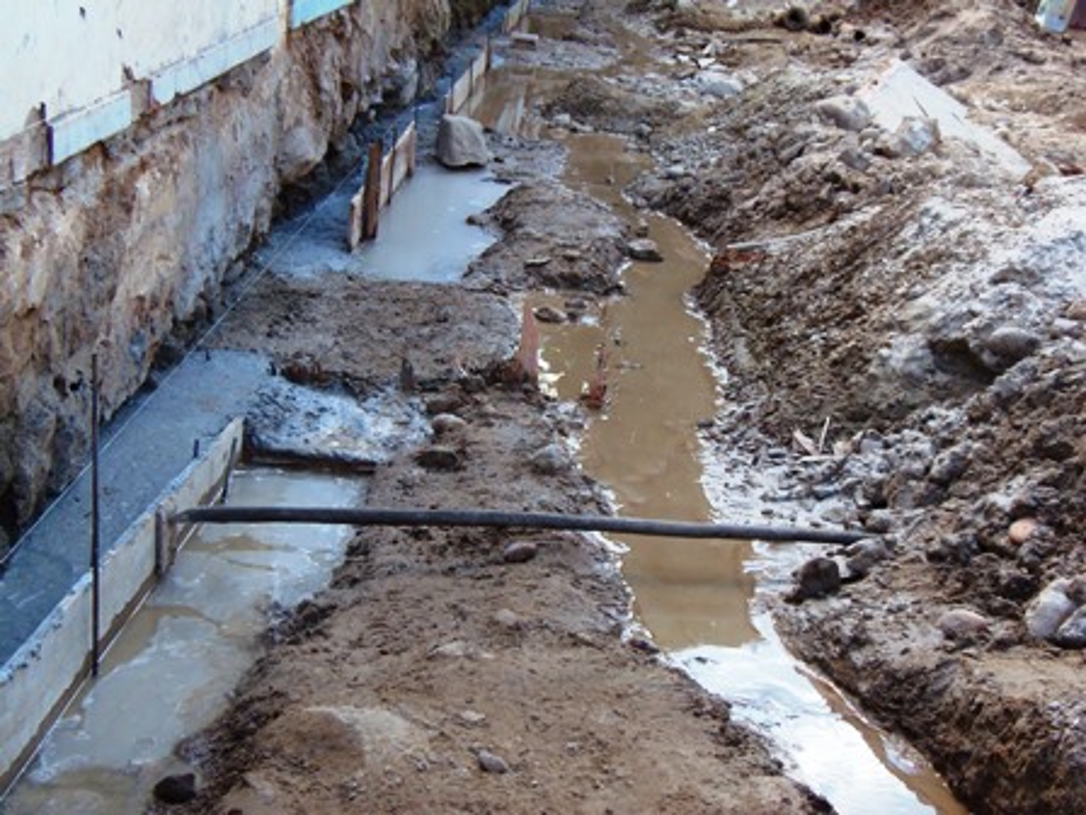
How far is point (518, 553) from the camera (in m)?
4.175
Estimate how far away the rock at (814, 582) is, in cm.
417.6
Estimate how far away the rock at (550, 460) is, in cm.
483.9
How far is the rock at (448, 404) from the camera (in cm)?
536.4
